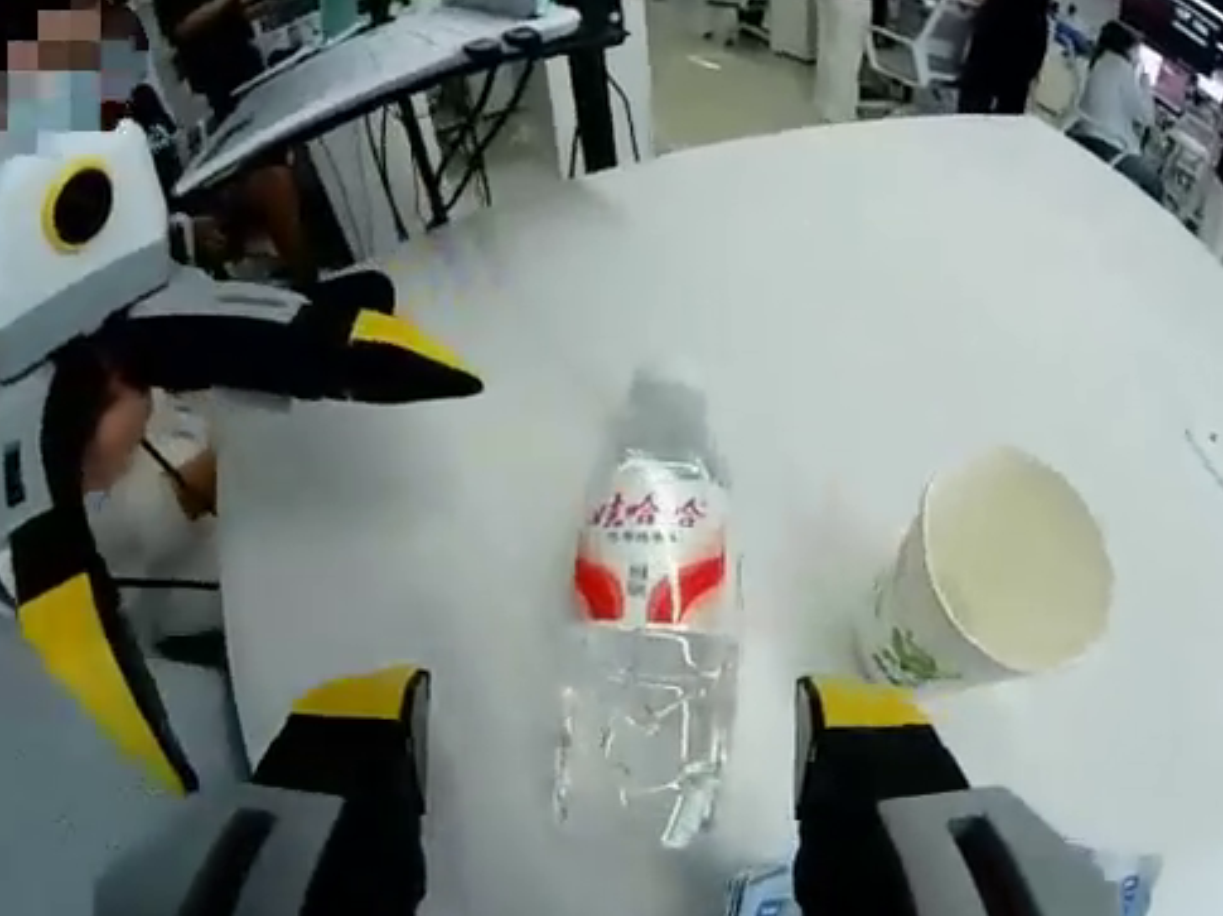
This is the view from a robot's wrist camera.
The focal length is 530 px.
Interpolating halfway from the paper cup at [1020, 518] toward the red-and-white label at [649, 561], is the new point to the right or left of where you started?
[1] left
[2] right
1
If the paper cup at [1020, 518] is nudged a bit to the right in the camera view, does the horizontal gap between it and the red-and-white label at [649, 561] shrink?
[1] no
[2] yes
1
